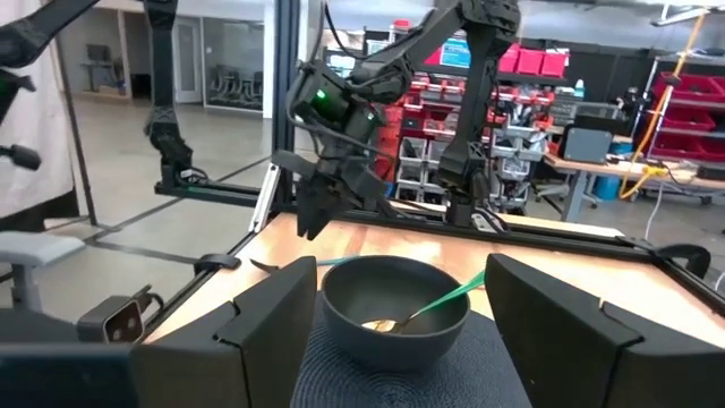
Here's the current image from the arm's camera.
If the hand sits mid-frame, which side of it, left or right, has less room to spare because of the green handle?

right

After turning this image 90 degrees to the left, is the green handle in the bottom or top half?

top

